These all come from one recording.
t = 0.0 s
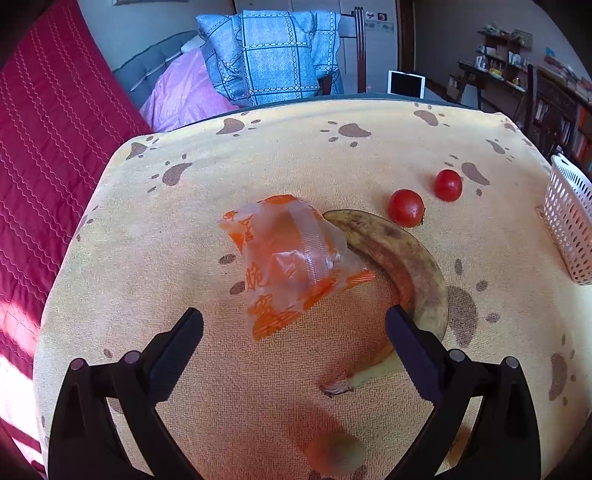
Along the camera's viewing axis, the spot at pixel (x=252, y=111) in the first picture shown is 31 centimetres out.
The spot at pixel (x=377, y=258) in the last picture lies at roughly 13 centimetres from the camera.
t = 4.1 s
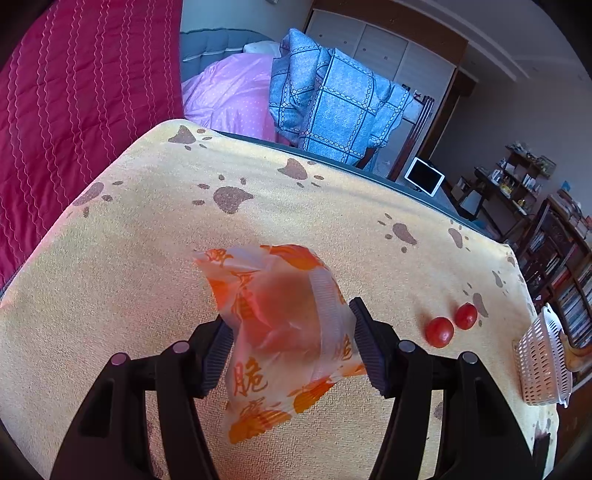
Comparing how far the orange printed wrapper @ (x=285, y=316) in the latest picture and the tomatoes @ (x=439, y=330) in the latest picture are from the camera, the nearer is the orange printed wrapper.
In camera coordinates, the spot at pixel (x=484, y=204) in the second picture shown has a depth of 242 centimetres.
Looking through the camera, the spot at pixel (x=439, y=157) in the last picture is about 398 centimetres away.
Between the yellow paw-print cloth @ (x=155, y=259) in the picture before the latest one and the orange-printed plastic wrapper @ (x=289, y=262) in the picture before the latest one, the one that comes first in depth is the orange-printed plastic wrapper.
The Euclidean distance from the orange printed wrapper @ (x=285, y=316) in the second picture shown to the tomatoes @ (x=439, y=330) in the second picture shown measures 17 centimetres.
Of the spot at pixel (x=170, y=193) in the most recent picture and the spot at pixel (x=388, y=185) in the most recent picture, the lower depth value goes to the spot at pixel (x=170, y=193) in the most recent picture.
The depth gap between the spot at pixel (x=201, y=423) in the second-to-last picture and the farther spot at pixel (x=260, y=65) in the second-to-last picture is 32 centimetres.
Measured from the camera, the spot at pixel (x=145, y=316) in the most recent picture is 12 centimetres away.
